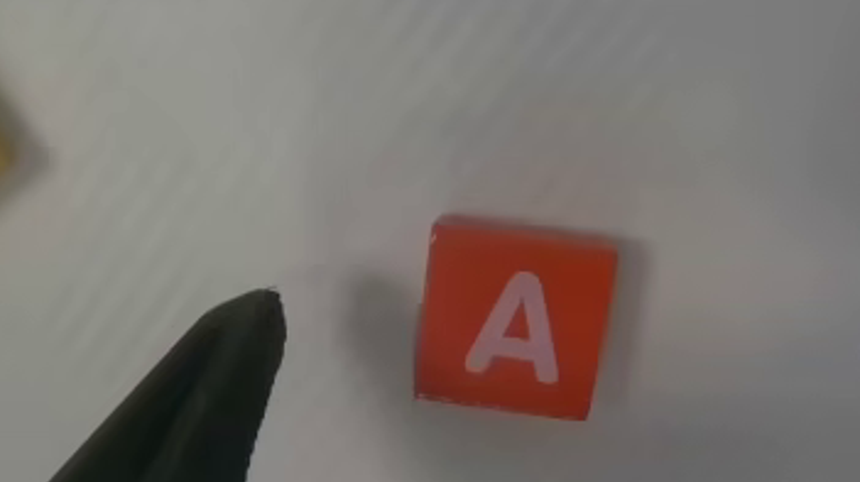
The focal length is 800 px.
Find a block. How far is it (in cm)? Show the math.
Pixel: (515, 319)
Endpoints: (501, 410), (527, 229)
Size in the image = sqrt((527 - 501)^2 + (410 - 229)^2) = 183 px
Actual size ≈ 3.1 cm
Depth = focal length * actual size / size in the image = 800 * 3.1 / 183 = 13.6 cm
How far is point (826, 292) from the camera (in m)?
0.143
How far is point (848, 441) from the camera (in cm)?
15.1
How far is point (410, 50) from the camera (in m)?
0.132
